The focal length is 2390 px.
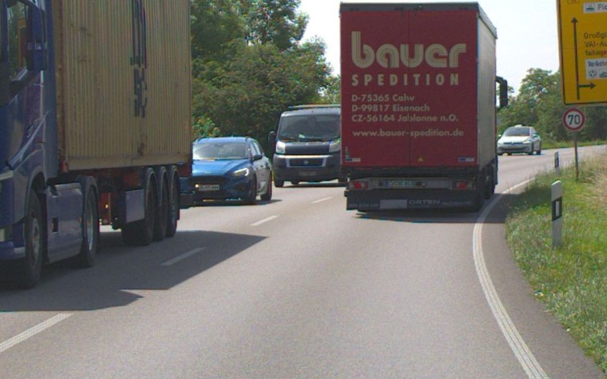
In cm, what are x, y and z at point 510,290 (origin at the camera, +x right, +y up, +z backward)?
(207, -100, -2387)

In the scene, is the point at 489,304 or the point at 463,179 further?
the point at 463,179

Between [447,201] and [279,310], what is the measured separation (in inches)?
881

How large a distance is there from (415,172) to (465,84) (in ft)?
13.5

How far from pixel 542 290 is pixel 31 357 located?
8584mm

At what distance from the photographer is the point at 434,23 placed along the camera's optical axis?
43.0m

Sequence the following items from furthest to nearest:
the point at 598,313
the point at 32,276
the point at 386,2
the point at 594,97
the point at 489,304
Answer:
the point at 594,97 > the point at 386,2 > the point at 32,276 > the point at 489,304 > the point at 598,313

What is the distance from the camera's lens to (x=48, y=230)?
2449 centimetres

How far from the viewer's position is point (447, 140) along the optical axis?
4307 centimetres

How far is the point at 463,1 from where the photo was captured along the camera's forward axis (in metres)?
42.9

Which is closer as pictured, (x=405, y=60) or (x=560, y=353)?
(x=560, y=353)

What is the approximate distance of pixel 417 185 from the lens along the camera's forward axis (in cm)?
4313

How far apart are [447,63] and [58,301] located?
21775mm

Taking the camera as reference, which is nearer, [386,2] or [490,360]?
[490,360]

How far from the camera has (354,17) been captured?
1681 inches

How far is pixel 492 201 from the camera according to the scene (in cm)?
4538

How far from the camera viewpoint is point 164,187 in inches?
1304

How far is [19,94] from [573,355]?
872cm

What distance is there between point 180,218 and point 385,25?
31.2 ft

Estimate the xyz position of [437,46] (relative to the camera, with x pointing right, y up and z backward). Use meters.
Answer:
(2.41, 2.57, -43.03)

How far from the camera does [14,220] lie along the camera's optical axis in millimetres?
23911

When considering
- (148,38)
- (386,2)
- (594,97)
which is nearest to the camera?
(148,38)

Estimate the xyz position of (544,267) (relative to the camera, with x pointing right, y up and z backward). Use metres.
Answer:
(2.75, -0.88, -27.23)
